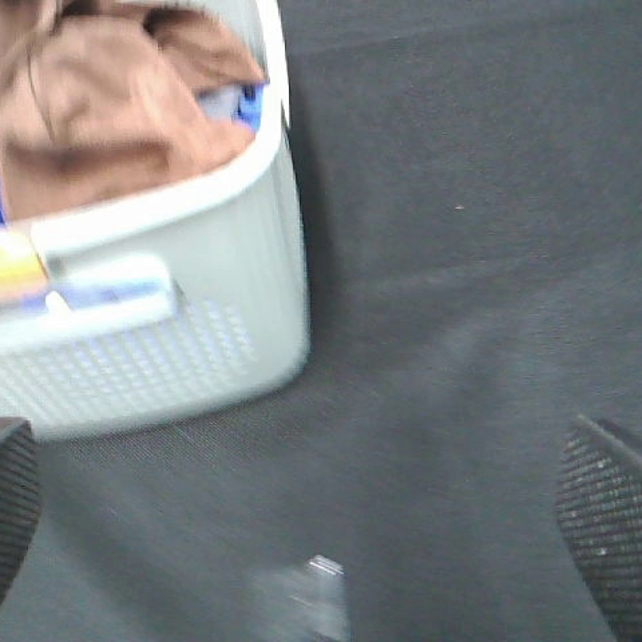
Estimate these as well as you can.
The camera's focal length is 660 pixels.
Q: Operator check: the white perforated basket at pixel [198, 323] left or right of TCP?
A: left
